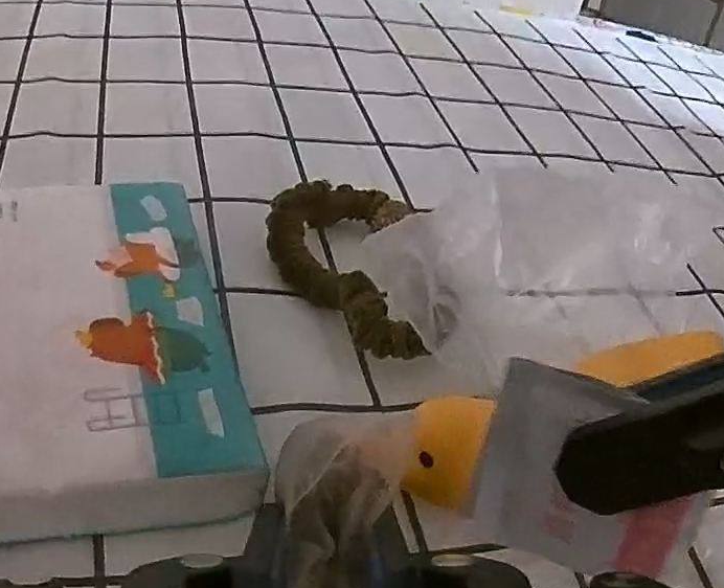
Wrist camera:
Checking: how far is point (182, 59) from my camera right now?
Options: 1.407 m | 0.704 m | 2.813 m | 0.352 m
0.352 m

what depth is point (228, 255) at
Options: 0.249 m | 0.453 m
0.249 m

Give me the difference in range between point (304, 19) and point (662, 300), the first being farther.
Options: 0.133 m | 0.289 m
0.133 m

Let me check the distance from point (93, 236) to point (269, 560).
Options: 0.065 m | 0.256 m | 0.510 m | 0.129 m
0.129 m

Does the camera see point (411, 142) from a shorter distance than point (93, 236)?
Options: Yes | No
No

